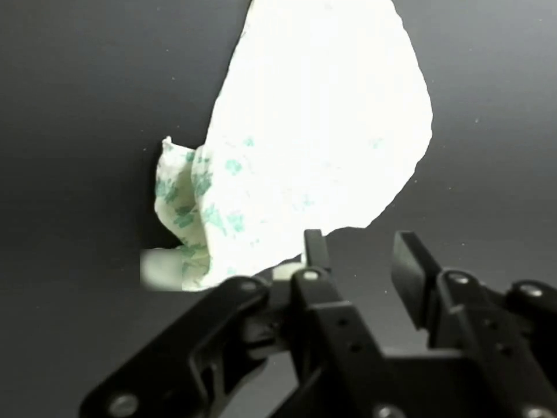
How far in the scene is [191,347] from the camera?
94mm

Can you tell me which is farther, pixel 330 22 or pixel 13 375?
pixel 13 375

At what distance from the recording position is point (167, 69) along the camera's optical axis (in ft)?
0.95

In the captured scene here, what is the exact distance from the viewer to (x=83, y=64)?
27.7 centimetres

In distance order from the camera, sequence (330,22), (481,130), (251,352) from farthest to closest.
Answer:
1. (481,130)
2. (330,22)
3. (251,352)

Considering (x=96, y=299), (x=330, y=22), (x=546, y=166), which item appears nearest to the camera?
(x=330, y=22)

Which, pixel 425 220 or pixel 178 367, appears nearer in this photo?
pixel 178 367

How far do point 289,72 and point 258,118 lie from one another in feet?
0.13

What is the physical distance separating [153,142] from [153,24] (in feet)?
0.26

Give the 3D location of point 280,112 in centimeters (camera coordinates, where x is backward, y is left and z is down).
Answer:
(-31.5, -0.2, -7.2)

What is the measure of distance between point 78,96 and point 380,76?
0.22m

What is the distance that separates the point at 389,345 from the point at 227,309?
1.192 feet

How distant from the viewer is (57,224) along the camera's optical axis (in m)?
0.31

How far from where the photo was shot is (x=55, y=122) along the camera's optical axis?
286 millimetres

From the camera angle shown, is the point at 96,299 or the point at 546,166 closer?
the point at 96,299

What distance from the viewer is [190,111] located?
0.30m

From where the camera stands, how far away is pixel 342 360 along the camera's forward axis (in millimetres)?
84

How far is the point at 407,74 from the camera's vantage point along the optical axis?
1.075 feet

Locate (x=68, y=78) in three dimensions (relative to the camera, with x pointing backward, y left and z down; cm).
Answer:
(-27.8, 13.6, -8.5)

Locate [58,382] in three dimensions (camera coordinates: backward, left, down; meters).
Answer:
(-0.357, 0.183, 0.145)

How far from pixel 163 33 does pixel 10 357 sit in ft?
0.91

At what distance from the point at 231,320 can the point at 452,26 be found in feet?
1.02

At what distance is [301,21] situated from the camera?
11.67 inches
